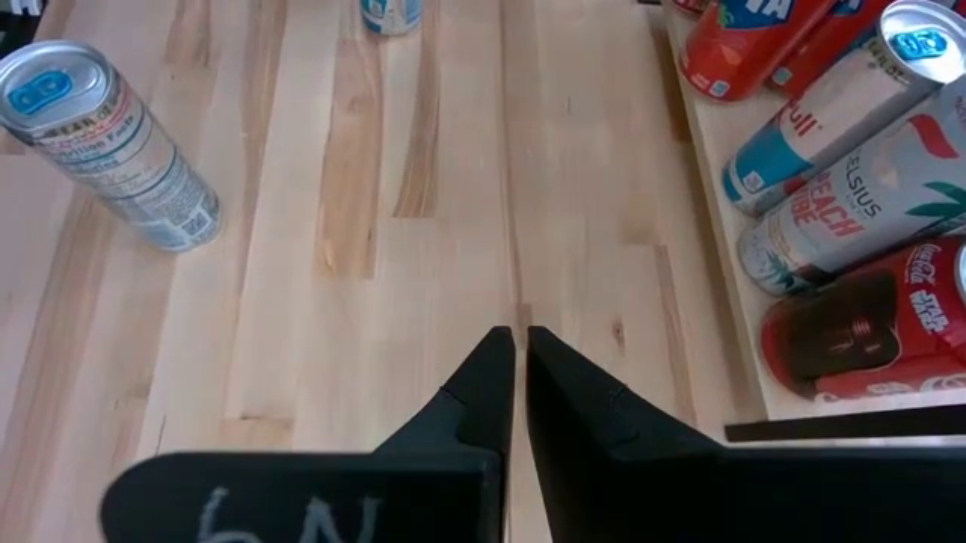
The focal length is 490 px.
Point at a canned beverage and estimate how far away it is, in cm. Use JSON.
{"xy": [76, 113], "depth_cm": 21.7}
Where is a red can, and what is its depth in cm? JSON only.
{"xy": [864, 338], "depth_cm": 22.8}
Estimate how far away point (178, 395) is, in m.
0.30
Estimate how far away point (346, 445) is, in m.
0.30
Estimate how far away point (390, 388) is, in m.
0.32
